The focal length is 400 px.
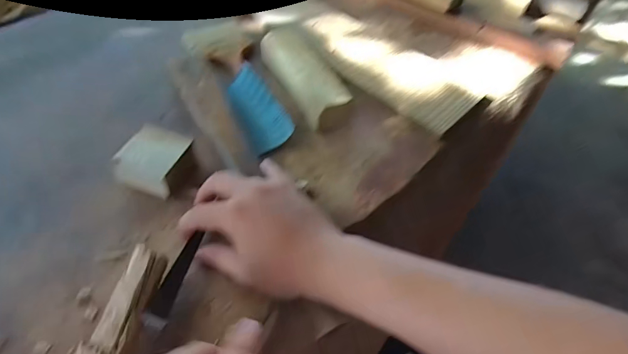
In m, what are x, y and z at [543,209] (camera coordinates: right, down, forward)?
(0.810, 0.114, 1.397)

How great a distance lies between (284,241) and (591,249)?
143.4 cm

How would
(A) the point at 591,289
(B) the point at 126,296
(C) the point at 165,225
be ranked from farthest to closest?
(A) the point at 591,289
(C) the point at 165,225
(B) the point at 126,296

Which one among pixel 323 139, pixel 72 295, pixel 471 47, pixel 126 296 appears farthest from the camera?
pixel 471 47

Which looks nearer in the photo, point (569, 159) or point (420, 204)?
point (420, 204)

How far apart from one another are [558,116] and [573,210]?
1.158ft

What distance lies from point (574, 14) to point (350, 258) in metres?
0.707

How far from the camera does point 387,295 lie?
0.294 m

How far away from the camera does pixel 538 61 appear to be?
0.620 metres

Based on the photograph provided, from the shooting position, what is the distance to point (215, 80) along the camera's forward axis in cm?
47.2

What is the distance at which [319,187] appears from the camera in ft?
1.441

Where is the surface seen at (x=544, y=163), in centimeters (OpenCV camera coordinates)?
(83.2, -4.9, 142.8)

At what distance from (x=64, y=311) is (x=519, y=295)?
35.0 centimetres

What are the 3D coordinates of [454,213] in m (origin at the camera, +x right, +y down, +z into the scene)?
(0.179, 0.047, 0.505)

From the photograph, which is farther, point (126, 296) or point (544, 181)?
point (544, 181)

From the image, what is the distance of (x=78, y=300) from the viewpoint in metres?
0.335

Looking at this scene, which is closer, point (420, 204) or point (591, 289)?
point (420, 204)

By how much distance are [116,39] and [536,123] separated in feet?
4.655

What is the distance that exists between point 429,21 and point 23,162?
23.70 inches

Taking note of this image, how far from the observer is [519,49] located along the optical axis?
635 mm

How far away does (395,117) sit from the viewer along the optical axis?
51.7 centimetres

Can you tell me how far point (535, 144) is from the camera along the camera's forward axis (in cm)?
143.8

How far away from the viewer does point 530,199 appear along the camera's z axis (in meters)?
1.420
